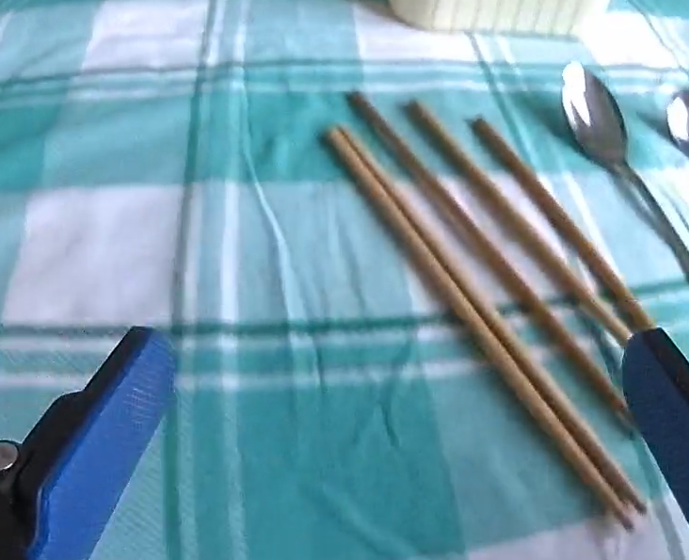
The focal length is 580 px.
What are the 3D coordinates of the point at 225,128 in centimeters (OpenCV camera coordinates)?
(-6.4, -7.8, 29.5)

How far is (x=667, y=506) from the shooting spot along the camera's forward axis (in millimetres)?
193

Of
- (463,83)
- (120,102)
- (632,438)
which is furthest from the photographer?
(463,83)

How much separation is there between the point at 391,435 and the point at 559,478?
0.066m

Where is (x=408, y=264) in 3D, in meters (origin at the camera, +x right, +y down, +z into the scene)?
(0.028, -0.006, 0.256)

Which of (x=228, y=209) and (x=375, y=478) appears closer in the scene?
(x=375, y=478)

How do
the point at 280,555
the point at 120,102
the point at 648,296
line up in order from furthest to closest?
the point at 120,102
the point at 648,296
the point at 280,555

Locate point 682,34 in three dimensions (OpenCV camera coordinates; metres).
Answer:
(0.288, -0.199, 0.400)

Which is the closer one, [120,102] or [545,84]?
[120,102]

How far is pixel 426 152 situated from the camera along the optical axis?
0.969ft

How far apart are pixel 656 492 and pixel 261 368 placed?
0.536 ft

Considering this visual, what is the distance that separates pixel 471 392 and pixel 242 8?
29.2 centimetres

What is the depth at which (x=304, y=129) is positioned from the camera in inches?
11.79

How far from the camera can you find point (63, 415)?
8.7 cm

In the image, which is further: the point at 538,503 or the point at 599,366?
the point at 599,366

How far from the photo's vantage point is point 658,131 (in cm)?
32.2

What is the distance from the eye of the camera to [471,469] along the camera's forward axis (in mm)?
204

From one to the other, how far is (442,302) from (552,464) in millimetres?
83

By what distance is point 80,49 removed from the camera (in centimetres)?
32.7

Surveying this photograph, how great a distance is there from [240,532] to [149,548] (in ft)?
0.108

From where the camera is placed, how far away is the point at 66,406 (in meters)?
0.089

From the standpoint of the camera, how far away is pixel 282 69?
327 mm

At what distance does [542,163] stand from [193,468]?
0.757 ft
